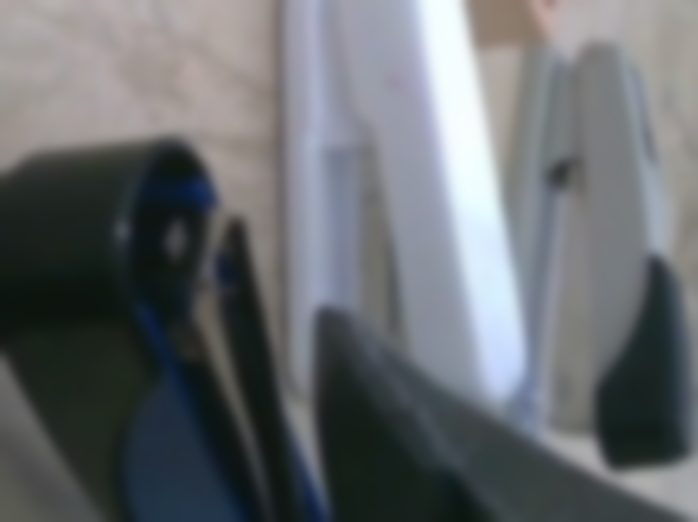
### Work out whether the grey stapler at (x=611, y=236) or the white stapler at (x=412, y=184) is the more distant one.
The grey stapler

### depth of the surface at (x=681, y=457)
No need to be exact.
Roughly 0.34 meters

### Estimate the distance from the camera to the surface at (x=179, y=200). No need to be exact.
Roughly 0.13 meters

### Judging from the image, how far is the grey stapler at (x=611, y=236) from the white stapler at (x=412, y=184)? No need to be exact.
Roughly 0.14 meters

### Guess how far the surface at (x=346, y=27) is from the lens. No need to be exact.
Roughly 0.24 meters

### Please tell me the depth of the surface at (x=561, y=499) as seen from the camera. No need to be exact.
Roughly 0.09 meters

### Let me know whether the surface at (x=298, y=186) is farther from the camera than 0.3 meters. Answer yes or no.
No

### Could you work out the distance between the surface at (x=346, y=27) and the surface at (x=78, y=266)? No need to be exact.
Roughly 0.14 meters

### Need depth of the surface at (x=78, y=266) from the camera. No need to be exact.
Roughly 0.12 meters

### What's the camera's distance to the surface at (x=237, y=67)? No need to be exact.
Roughly 0.24 meters

